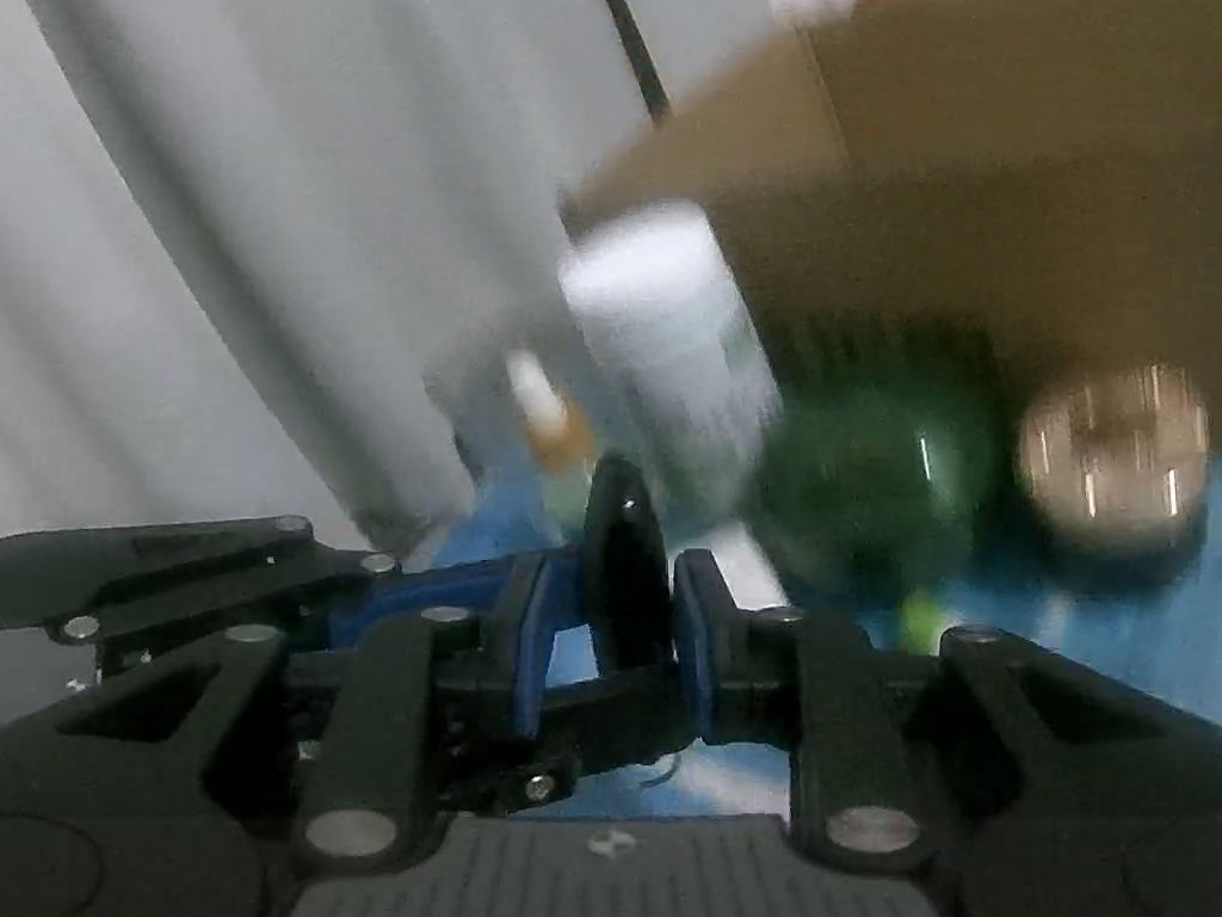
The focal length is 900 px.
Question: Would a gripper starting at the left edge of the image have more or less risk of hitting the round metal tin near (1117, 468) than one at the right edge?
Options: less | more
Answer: less

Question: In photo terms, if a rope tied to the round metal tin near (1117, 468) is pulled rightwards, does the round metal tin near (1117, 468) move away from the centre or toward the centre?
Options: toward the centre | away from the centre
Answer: away from the centre

